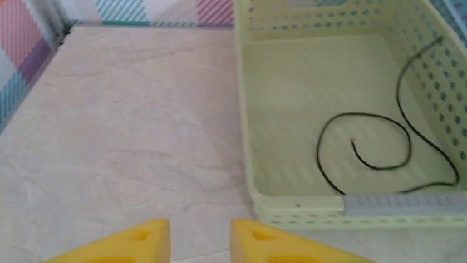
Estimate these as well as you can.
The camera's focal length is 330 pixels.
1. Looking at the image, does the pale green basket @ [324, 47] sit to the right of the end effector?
yes
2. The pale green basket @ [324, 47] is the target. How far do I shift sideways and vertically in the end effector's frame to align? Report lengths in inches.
6.8 in to the right, then 1.6 in down
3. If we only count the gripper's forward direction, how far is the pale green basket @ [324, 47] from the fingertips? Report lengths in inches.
14.4 in
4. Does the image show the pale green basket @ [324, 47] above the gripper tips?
yes
